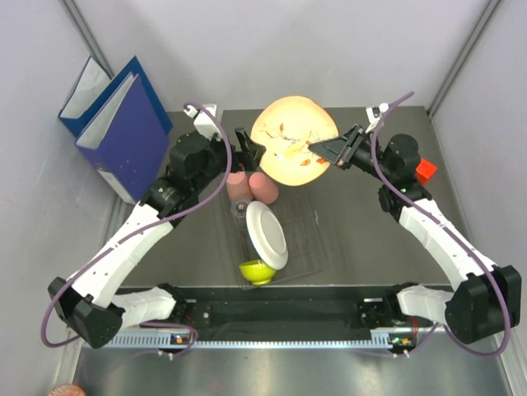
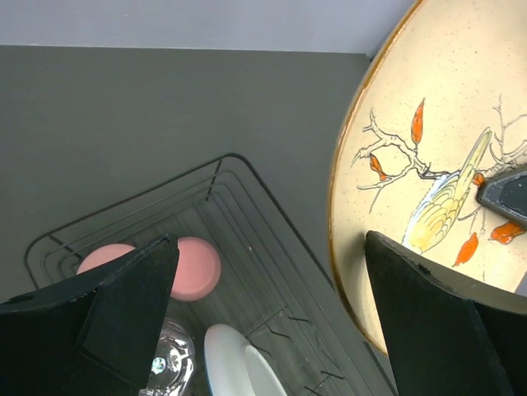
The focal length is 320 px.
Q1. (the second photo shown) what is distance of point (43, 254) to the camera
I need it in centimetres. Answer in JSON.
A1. {"value_cm": 38.4}

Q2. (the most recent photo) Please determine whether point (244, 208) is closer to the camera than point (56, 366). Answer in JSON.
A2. {"value": false}

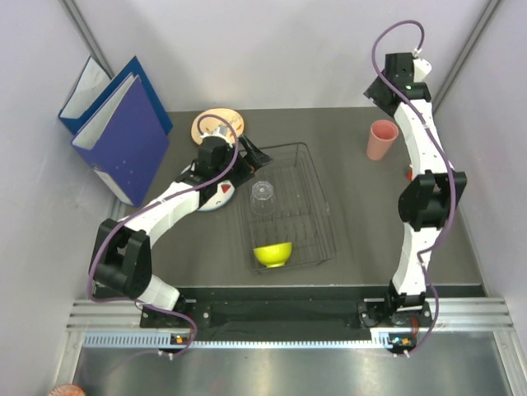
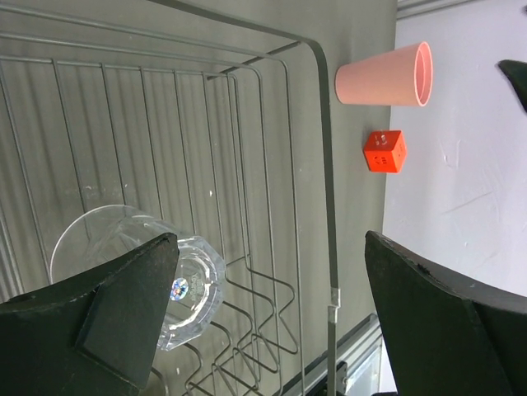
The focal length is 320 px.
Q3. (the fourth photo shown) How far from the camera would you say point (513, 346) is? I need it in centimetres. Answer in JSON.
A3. {"value_cm": 5.7}

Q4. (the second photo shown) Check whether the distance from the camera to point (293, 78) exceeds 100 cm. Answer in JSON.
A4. {"value": false}

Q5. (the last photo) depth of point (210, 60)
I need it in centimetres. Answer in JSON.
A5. {"value_cm": 32.0}

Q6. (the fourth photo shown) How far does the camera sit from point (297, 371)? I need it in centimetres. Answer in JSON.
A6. {"value_cm": 51.3}

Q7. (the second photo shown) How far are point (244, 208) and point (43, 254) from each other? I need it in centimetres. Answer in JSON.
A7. {"value_cm": 27.4}

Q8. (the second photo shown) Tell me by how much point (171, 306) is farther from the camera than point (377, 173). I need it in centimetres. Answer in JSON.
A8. {"value_cm": 27.5}

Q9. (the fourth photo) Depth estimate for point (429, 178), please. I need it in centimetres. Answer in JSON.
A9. {"value_cm": 70.8}

